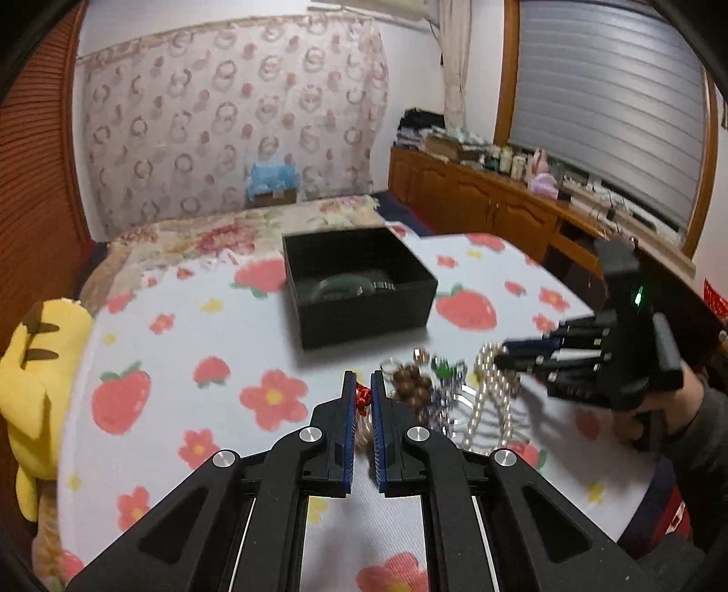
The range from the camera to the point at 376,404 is 3.9 inches.
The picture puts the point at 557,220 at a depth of 40.7 inches.
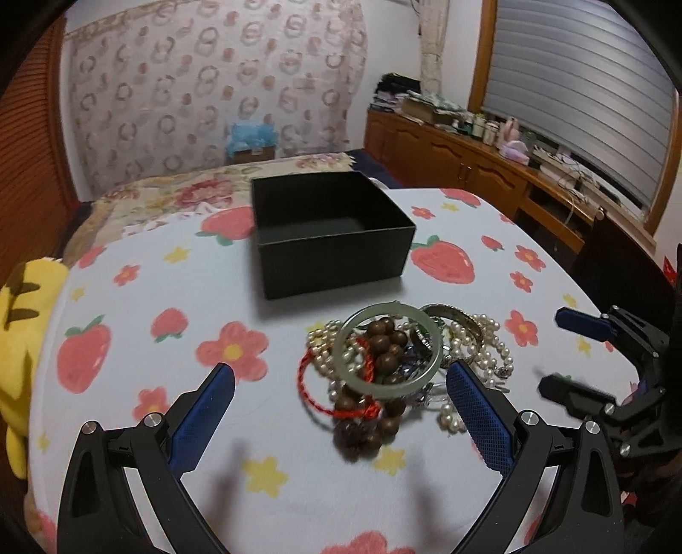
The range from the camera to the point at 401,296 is 9.0 inches.
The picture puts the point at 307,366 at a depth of 6.8 inches.
